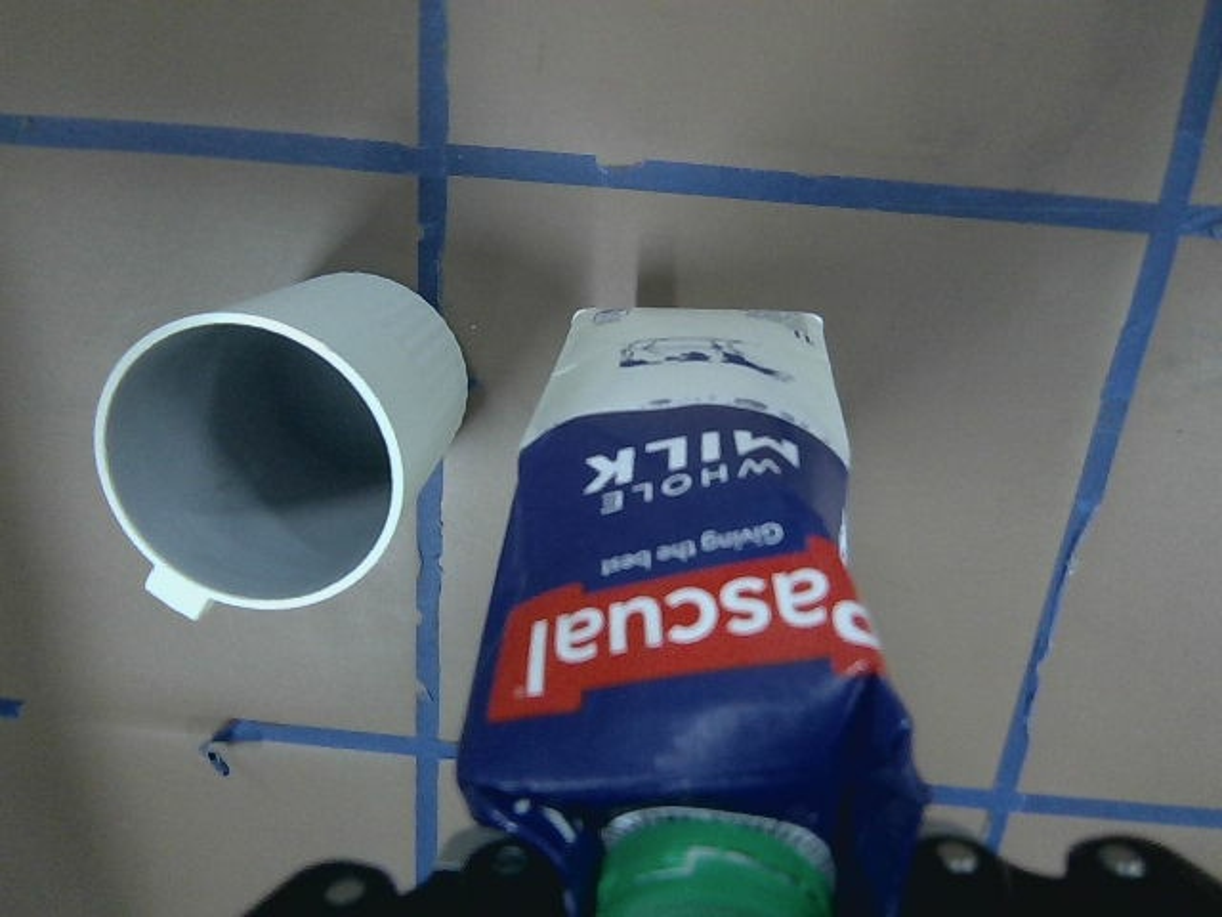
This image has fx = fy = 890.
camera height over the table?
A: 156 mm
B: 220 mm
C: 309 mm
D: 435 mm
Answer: C
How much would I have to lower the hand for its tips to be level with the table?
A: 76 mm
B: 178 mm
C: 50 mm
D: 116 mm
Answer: B
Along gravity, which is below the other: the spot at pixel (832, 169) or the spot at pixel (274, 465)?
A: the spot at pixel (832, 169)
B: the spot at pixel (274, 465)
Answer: A
